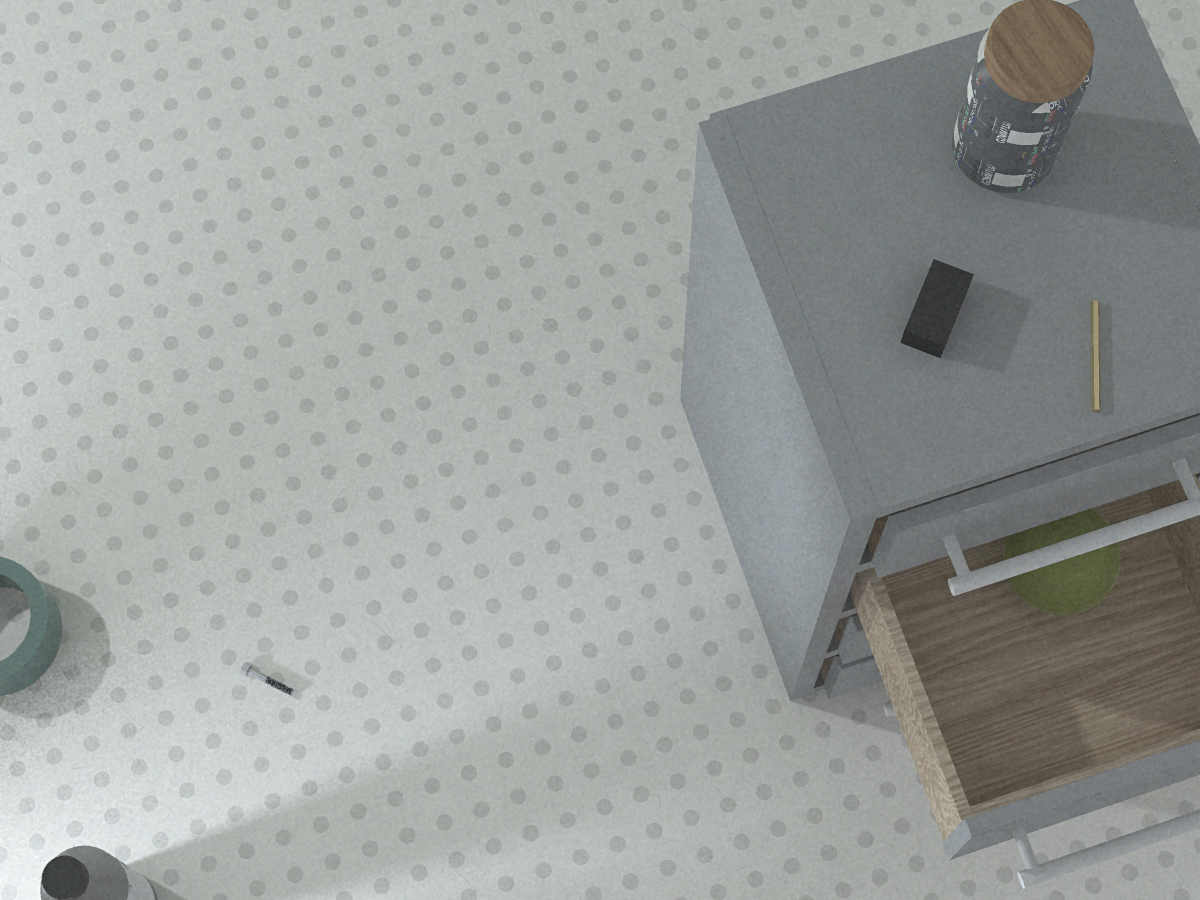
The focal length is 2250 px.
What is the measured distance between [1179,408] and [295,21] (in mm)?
955

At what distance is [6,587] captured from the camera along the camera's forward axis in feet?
5.928

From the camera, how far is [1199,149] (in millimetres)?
1359

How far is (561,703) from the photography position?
69.76 inches

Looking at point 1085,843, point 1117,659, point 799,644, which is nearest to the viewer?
point 1117,659

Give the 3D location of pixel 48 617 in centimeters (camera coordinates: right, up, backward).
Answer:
(-42.9, -13.0, -175.3)

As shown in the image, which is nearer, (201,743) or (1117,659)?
(1117,659)

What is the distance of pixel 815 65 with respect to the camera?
1.943m

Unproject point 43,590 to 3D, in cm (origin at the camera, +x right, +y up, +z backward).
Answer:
(-43.4, -11.0, -175.9)

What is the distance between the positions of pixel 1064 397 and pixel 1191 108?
0.708 metres

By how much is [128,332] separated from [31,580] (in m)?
0.236

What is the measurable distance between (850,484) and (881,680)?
487 mm

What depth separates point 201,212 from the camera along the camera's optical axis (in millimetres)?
1907

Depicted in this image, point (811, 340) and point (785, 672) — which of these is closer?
point (811, 340)

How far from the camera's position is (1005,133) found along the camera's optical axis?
50.23 inches

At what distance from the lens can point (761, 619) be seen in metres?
1.785

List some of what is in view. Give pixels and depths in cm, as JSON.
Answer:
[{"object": "block", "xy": [936, 308], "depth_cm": 130.7}, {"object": "bolt", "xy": [265, 678], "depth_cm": 177.3}]

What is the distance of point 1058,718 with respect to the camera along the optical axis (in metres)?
1.496
